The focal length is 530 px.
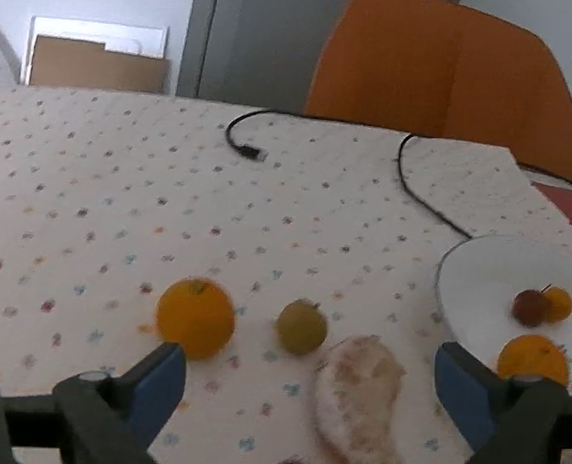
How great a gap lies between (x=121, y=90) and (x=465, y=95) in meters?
1.161

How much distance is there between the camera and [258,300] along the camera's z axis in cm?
29.9

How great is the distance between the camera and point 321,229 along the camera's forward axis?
377mm

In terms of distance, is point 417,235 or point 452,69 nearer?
point 417,235

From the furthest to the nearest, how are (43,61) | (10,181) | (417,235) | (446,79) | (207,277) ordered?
(43,61), (446,79), (417,235), (10,181), (207,277)

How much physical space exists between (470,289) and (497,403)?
22.0cm

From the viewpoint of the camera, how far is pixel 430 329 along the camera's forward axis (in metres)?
0.308

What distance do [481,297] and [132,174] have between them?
0.264 meters

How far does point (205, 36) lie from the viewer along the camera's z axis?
1.618 meters

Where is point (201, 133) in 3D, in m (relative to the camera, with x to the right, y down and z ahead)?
(-0.078, -0.090, 0.472)

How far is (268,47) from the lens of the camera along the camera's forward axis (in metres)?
1.668

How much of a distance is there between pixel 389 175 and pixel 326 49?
0.921ft

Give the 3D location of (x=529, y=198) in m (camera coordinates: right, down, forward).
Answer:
(0.266, -0.037, 0.530)

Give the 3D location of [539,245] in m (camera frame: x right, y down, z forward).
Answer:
(0.189, 0.010, 0.360)

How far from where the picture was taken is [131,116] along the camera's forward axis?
468 mm

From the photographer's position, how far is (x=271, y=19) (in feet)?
5.312

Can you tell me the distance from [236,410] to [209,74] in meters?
1.598

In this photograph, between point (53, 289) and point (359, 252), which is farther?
point (359, 252)

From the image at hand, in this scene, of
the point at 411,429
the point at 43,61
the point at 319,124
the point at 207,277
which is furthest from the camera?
the point at 43,61

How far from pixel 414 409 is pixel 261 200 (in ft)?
0.657

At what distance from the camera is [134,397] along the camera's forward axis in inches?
4.38

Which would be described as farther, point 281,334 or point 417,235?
point 417,235

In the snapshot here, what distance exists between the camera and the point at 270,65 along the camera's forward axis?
5.594 ft
